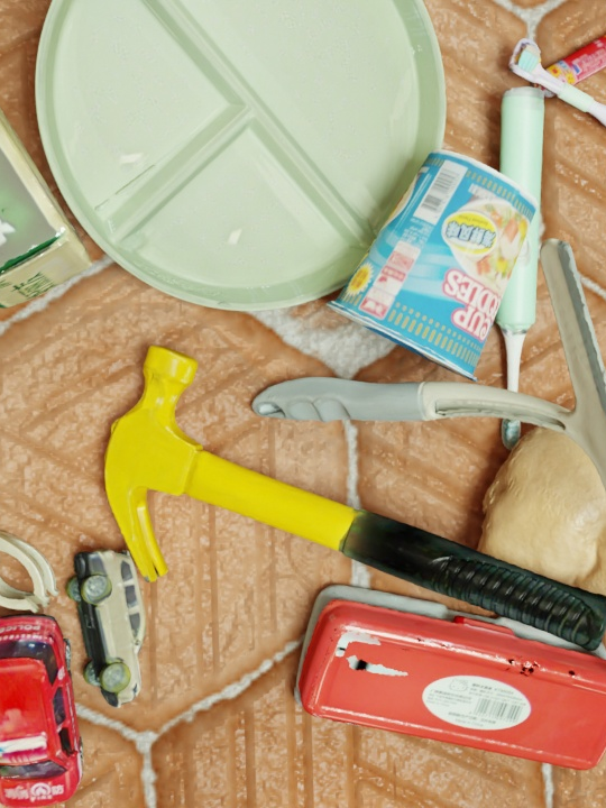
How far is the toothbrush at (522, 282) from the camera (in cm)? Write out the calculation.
Edges: (522, 85), (513, 447)
True size parallel to the image plane ~ 22.6 cm
Apparent size = sqrt((522 - 513)**2 + (447 - 85)**2) = 362 px
Focal length ~ 1030 px
Depth = focal length * true size / apparent size = 1030 * 22.6 / 362 = 64.3 cm
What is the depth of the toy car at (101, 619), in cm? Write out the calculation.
Edges: (95, 550), (121, 705)
True size parallel to the image plane ~ 9.0 cm
Apparent size = sqrt((121 - 95)**2 + (705 - 550)**2) = 157 px
Depth = focal length * true size / apparent size = 1030 * 9.0 / 157 = 59.0 cm
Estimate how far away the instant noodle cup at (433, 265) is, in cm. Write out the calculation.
Edges: (491, 168), (399, 344)
True size parallel to the image plane ~ 11.5 cm
Apparent size = sqrt((491 - 399)**2 + (344 - 168)**2) = 199 px
Depth = focal length * true size / apparent size = 1030 * 11.5 / 199 = 59.5 cm
